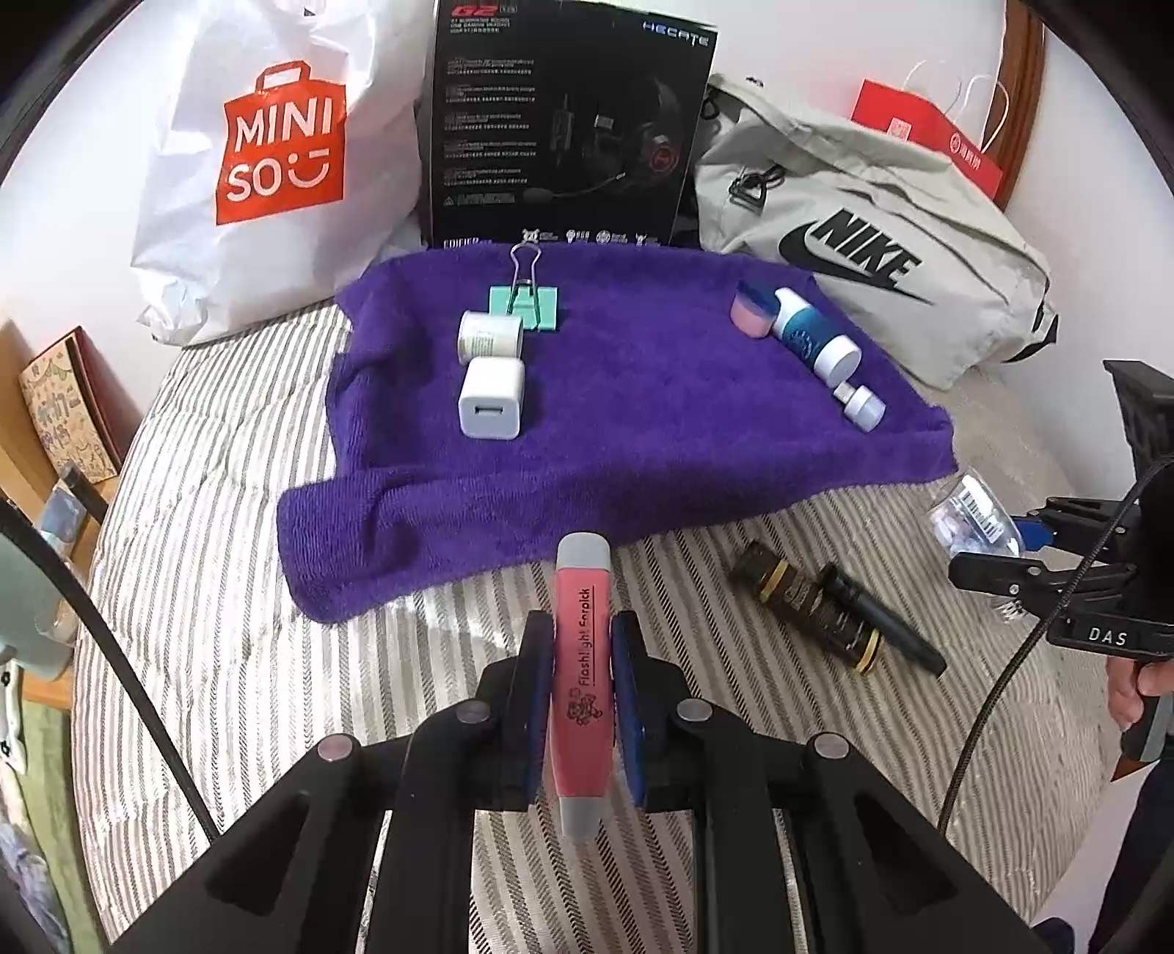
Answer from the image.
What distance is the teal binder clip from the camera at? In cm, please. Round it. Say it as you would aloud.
Twenty-five centimetres.
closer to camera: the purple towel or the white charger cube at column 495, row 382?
The white charger cube.
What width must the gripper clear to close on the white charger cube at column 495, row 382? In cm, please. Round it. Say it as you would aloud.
Three centimetres.
